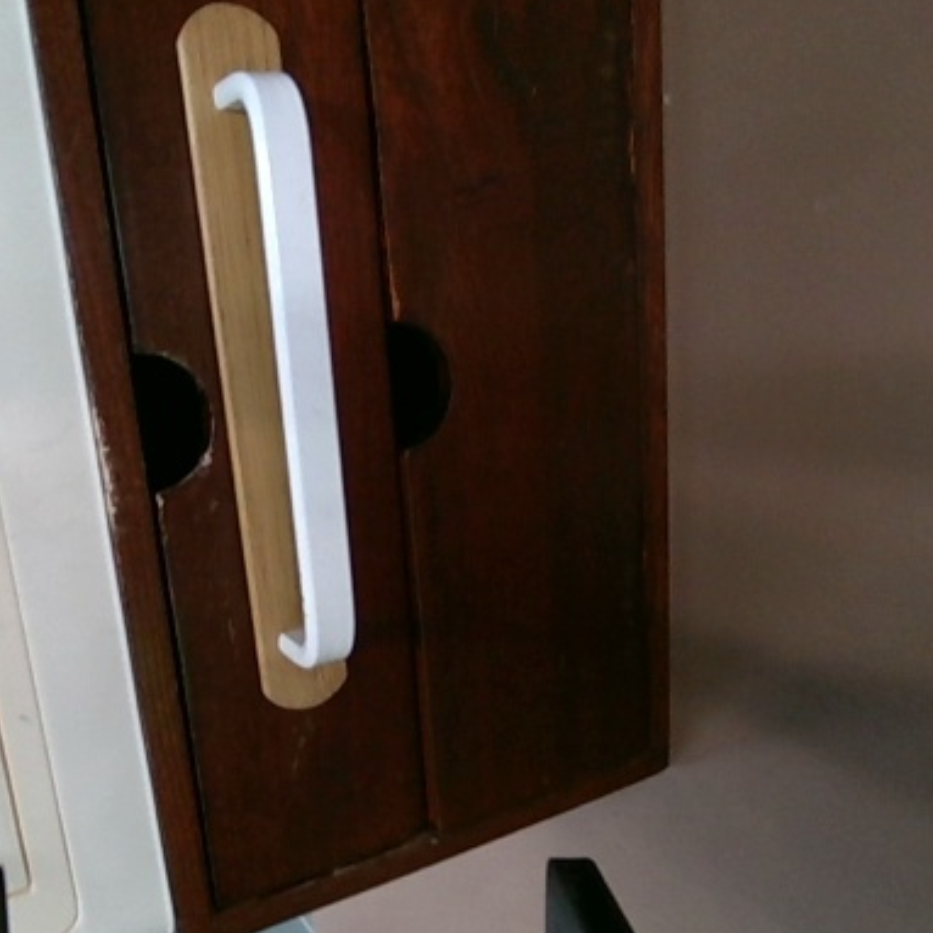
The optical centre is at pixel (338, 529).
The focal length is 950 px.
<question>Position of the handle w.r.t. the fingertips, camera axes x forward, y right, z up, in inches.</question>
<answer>(3.4, 0.1, 3.7)</answer>
